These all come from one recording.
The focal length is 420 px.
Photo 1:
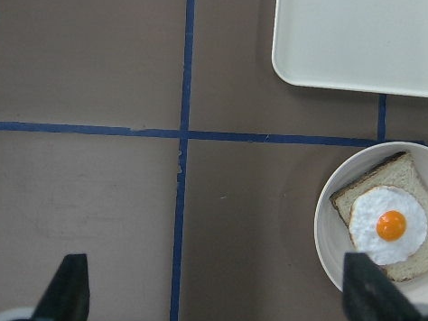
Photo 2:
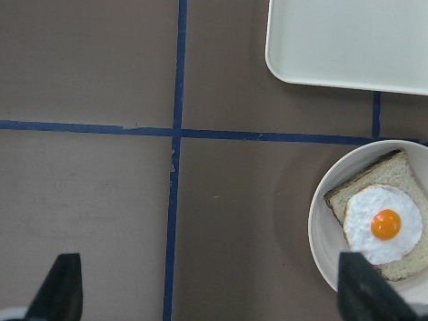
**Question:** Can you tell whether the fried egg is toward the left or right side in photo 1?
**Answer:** Right.

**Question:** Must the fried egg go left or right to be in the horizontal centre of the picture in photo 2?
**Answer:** Left.

